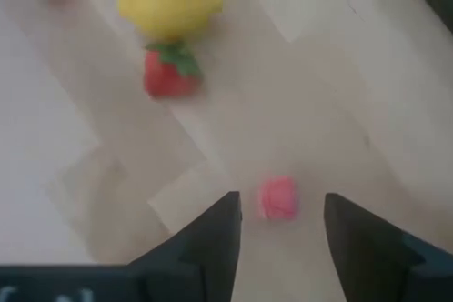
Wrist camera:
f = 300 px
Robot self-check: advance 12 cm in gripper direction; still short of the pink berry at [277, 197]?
no
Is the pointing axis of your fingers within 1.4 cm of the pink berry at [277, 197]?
no
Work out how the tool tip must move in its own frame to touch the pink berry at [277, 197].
0.3 cm to the right, then 3.2 cm down, then 7.5 cm forward
